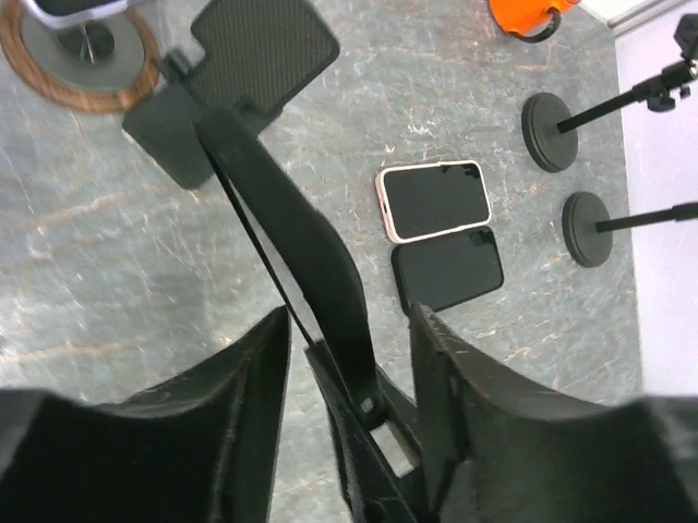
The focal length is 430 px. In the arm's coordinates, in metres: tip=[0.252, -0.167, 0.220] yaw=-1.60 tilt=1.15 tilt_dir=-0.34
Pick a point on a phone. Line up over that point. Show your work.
Phone: pixel (430, 201)
Spot straight below the gripper: (200, 329)
Offset right in the image: about 0.221 m
Offset up in the image: about 0.134 m
Image right, in the arm's axes = (cos(yaw), sin(yaw)) = (cos(-1.60), sin(-1.60)) = (-0.029, -1.000)
Image up, in the arm's axes = (-sin(yaw), cos(yaw)) = (1.000, -0.029)
Move = offset right * image right + offset up * image up = 0.221 * (-0.029, -1.000) + 0.134 * (1.000, -0.029) = (0.128, -0.225) m
Goal = tip + move = (0.252, -0.167) + (0.128, -0.225) = (0.380, -0.392) m
Distance to move = sqrt(0.128^2 + (-0.225)^2) = 0.259 m
Lined up already (within 0.02 m)? 0.259 >= 0.02, so no
